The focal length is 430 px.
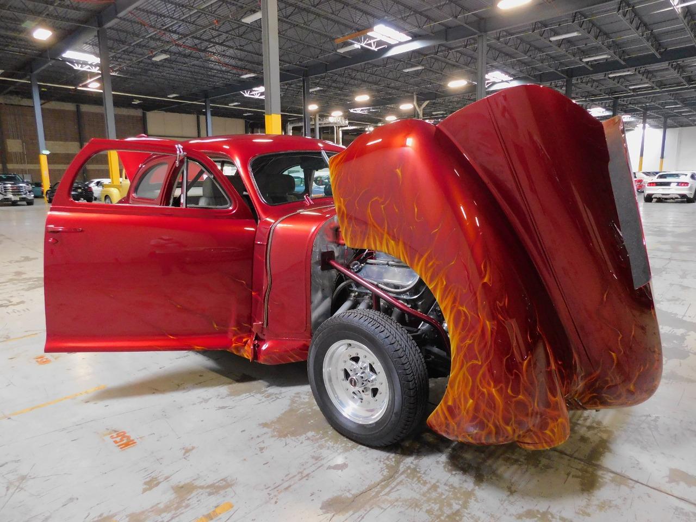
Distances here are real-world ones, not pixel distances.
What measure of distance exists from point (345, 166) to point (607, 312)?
4.46 ft

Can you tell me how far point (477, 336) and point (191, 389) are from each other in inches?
82.4

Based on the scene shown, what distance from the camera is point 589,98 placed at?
29.6 m

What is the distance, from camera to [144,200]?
413 cm

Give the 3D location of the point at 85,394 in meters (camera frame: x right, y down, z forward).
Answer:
(-1.77, 0.90, 2.92)

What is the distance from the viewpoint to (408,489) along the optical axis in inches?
78.1

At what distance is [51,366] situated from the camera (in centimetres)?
337

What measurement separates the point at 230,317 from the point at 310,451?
1.00 metres

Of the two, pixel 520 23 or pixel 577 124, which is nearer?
pixel 577 124

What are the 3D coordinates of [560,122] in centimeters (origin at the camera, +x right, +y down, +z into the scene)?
(87, -56, 177)

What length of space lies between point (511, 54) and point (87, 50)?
1799cm

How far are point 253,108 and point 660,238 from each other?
2890 centimetres

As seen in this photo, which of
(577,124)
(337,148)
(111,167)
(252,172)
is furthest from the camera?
(111,167)

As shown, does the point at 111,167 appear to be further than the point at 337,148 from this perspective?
Yes

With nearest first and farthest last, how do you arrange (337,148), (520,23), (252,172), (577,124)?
(577,124) → (252,172) → (337,148) → (520,23)

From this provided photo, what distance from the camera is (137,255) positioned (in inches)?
104

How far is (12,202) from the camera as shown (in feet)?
66.7

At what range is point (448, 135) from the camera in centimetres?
189

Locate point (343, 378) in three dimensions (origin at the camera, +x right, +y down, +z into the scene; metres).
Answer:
(-0.02, 0.65, 2.39)

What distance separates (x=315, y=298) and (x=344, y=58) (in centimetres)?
1867

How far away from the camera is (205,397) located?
2.85 metres

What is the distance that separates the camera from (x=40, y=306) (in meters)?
4.79
